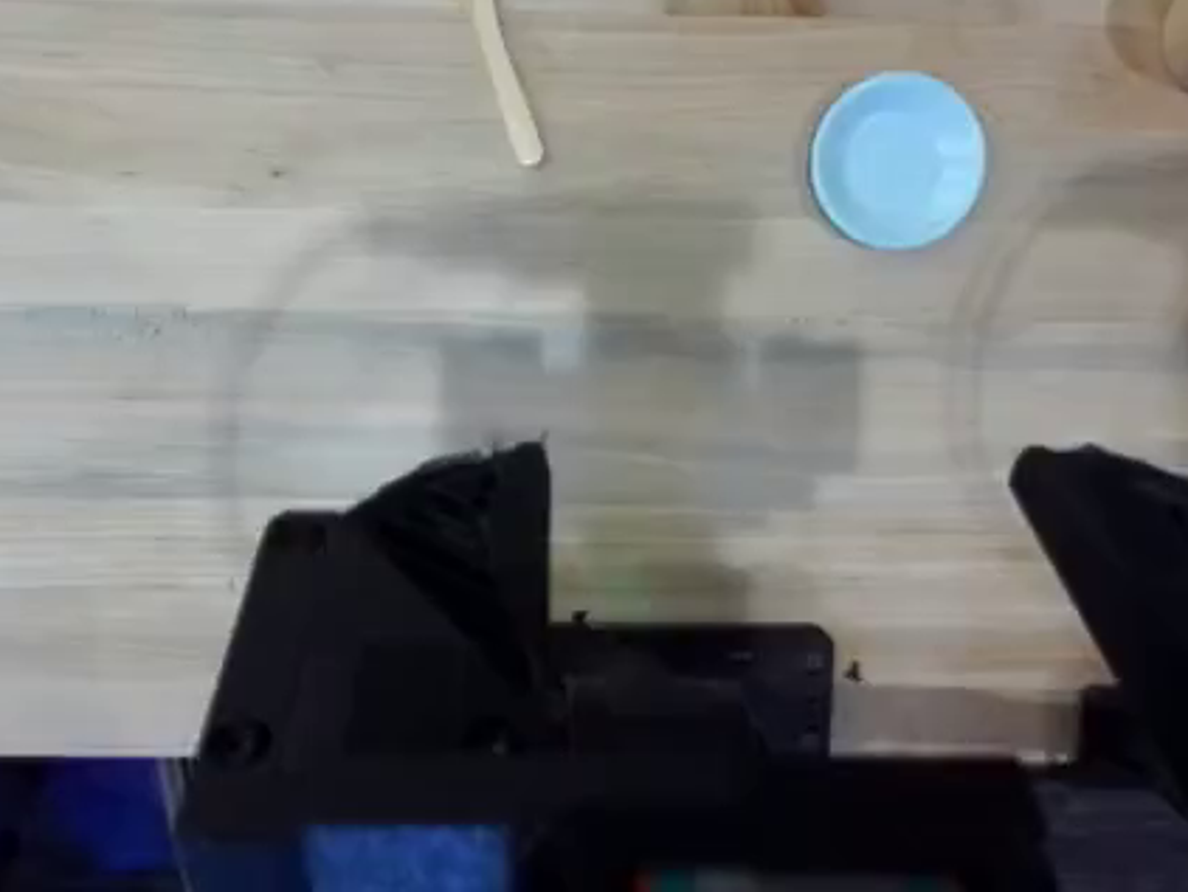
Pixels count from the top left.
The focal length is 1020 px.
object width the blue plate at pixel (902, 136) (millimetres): 78
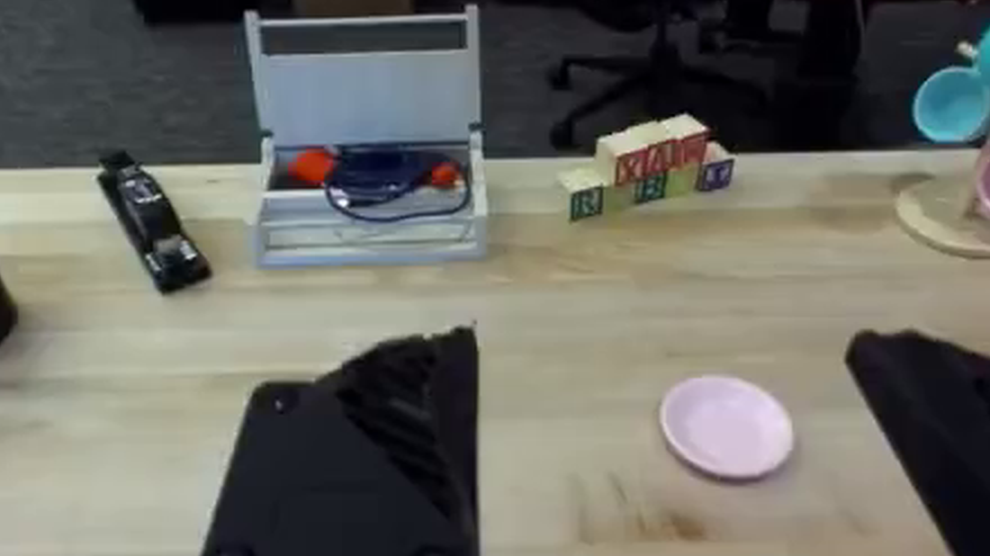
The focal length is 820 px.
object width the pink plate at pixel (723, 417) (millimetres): 77
